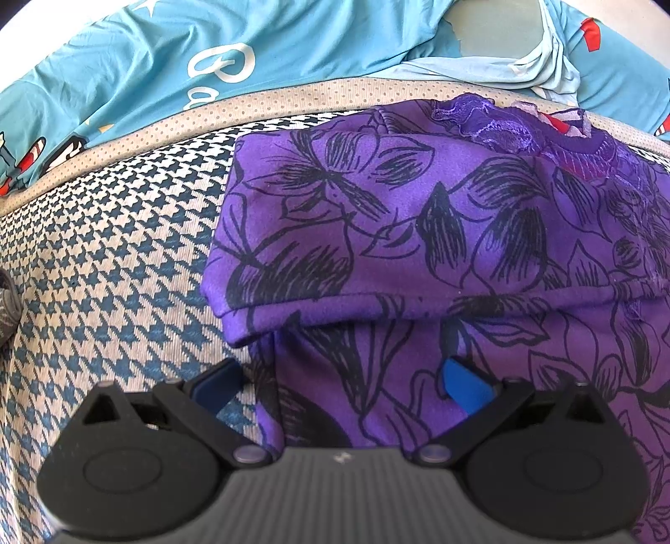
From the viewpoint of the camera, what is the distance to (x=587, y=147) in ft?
0.699

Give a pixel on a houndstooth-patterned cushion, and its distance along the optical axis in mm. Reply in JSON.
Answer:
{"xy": [109, 234], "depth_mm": 197}

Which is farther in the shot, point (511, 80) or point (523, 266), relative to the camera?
point (511, 80)

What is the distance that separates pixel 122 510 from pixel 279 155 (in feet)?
0.639

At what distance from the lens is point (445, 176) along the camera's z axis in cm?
16.3

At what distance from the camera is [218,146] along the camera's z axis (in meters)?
0.240

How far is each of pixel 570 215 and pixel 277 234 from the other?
187 millimetres

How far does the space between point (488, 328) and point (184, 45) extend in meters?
0.363

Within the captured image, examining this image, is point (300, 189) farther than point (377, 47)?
No

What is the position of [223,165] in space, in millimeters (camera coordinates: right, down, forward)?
(-95, -98, 224)

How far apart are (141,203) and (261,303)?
0.176 metres

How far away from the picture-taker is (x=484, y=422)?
6.9 cm

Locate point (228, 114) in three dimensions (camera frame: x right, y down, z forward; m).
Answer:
(-0.112, -0.169, 0.255)

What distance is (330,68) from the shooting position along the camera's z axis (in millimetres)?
257

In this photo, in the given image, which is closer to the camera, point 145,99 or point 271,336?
point 271,336

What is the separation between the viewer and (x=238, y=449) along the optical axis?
62mm

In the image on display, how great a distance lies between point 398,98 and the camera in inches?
10.09

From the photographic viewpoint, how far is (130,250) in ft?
0.615
